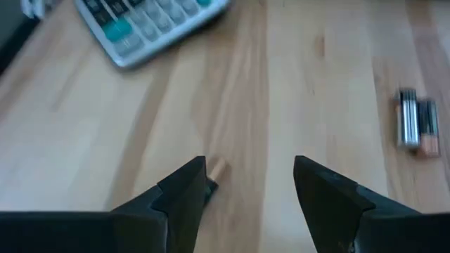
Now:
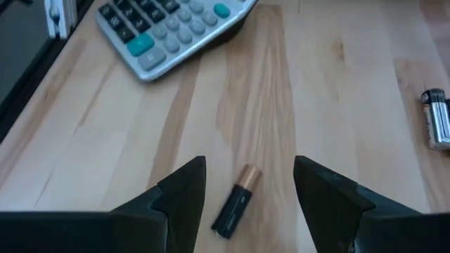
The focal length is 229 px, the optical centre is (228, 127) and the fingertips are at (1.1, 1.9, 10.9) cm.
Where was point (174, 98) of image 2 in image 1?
[148, 86]
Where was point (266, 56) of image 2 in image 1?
[247, 48]
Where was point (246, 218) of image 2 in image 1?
[211, 209]
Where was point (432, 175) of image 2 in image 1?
[396, 171]
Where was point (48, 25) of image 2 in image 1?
[23, 5]
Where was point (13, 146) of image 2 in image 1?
out of view
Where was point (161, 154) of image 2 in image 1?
[133, 145]
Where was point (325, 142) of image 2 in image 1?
[297, 137]
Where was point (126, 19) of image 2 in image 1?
[105, 2]
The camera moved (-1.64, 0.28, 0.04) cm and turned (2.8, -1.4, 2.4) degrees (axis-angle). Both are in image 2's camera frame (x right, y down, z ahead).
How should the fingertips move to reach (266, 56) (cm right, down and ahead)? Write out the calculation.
In image 1: (247, 48)
Lens distortion: small
Without the rotation = (247, 48) rotated by (-2.8, 1.4, -2.4) degrees = (249, 59)
Shift in x = 249 - 266 = -17 px
Pixels from centre = 249 - 228 = 21 px
Depth = (focal length * move right - pixels from centre * move ahead) / shift = (229 * (-1.64) - 21 * 0.04) / (-17) = (-375.56 - 0.84) / (-17) = -376.4 / (-17) = 22.1 cm
Right of the camera = (x - centre x) * depth / focal length = (266 - 228) * 22.1 / 229 = 3.7 cm
Down from the camera = (y - centre y) * depth / focal length = (56 - 127) * 22.1 / 229 = -6.9 cm
Offset = (right, down, depth) - fingertips = (3.7, -6.9, 22.1) - (1.1, 1.9, 10.9) = (2.6, -8.8, 11.2) cm
Would closing now pinch that exact spot? no
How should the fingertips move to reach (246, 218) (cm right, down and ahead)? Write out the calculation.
In image 1: (211, 209)
Lens distortion: small
Without the rotation = (211, 209) rotated by (-2.8, 1.4, -2.4) degrees = (220, 222)
Shift in x = 220 - 246 = -26 px
Pixels from centre = 220 - 228 = -8 px
Depth = (focal length * move right - pixels from centre * move ahead) / shift = (229 * (-1.64) - (-8) * 0.04) / (-26) = (-375.56 - (-0.32)) / (-26) = -375.24 / (-26) = 14.4 cm
Right of the camera = (x - centre x) * depth / focal length = (246 - 228) * 14.4 / 229 = 1.1 cm
Down from the camera = (y - centre y) * depth / focal length = (218 - 127) * 14.4 / 229 = 5.7 cm
Offset = (right, down, depth) - fingertips = (1.1, 5.7, 14.4) - (1.1, 1.9, 10.9) = (0.0, 3.8, 3.5) cm
Would closing now pinch that exact spot? no
